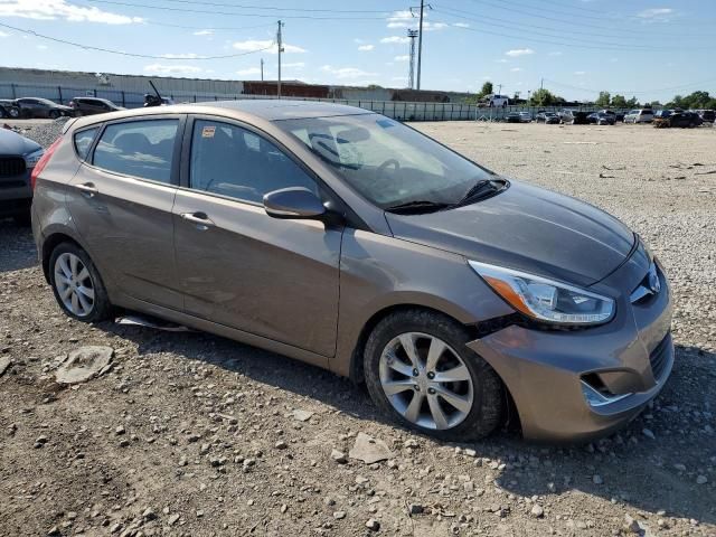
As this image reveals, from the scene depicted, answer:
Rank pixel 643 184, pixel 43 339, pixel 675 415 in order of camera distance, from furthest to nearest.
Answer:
pixel 643 184 > pixel 43 339 > pixel 675 415

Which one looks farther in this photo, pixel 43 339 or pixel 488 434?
pixel 43 339

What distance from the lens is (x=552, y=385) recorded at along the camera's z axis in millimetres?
2613

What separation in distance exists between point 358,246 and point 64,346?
2.54 m

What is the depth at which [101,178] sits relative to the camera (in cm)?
416

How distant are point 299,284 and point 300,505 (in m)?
1.16

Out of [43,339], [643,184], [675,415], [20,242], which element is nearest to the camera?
[675,415]

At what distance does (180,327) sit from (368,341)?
1.73 metres

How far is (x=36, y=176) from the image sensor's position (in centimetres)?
462

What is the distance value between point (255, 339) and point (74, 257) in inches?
73.3

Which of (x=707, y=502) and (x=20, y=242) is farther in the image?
(x=20, y=242)

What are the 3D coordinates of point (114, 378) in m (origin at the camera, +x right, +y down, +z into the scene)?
(-1.58, 0.72, 3.75)

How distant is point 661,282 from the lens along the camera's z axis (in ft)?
10.7

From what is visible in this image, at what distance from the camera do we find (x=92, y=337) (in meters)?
4.34

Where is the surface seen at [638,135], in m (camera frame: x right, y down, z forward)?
(15.87, -7.51, 32.62)

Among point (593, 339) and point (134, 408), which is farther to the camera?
point (134, 408)

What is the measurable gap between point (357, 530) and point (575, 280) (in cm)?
151

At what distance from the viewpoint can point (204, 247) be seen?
357 centimetres

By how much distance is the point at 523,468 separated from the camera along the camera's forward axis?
9.18 ft

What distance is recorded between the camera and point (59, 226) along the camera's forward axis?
4.38 m

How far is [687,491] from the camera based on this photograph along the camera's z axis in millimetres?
2617

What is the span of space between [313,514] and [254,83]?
74725mm

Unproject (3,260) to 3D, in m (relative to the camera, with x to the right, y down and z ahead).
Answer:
(-3.88, -0.09, 6.31)
